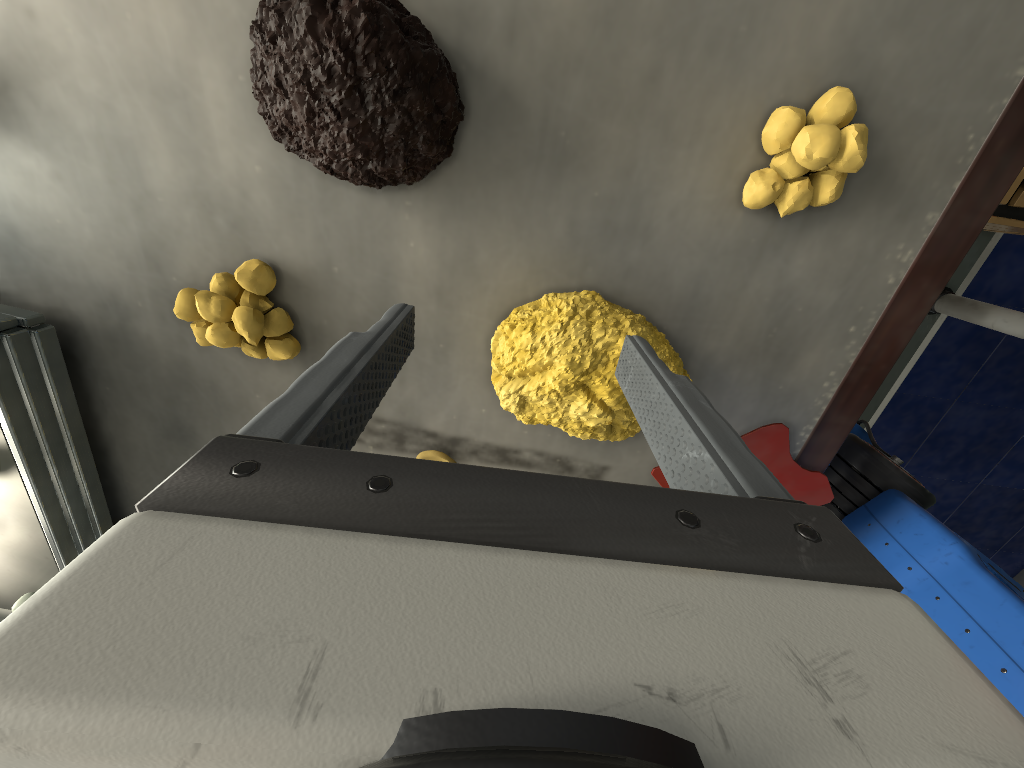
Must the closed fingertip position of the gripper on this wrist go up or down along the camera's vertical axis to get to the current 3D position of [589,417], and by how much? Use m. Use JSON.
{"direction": "down", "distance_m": 0.051}

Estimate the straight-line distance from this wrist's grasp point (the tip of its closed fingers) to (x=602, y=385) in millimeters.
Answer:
131

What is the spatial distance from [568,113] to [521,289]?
0.13 m

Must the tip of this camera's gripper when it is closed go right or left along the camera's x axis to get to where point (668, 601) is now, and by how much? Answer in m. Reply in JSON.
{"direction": "right", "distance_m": 0.020}

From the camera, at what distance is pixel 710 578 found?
0.06 metres

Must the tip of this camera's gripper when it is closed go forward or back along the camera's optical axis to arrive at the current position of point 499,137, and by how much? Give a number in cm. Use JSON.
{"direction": "forward", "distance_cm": 8.0}

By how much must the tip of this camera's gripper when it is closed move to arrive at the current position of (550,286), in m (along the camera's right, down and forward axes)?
(0.030, -0.062, 0.129)

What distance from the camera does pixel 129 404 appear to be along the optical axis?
0.40 m

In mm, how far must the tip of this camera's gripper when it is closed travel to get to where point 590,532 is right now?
147

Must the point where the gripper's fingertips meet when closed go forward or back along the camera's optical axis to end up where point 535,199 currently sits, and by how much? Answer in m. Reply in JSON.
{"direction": "forward", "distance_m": 0.098}

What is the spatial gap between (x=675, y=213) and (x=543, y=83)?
13.6 centimetres

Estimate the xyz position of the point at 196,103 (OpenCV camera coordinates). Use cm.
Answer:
(-22.8, -20.3, 28.1)

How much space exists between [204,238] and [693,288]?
41.5 cm

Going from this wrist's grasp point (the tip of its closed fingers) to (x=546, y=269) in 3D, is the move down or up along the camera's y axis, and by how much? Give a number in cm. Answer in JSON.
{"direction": "up", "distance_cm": 7.4}

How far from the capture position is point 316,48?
214 mm

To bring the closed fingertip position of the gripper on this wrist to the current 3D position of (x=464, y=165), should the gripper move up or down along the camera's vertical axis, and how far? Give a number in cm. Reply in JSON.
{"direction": "up", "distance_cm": 14.3}

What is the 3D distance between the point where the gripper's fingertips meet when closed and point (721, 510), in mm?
143

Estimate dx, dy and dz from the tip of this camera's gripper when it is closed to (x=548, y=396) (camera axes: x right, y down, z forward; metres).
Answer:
(0.028, 0.033, 0.124)

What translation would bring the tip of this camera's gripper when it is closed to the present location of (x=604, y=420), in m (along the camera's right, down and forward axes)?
(0.076, 0.054, 0.126)

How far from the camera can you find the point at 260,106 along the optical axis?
264 millimetres
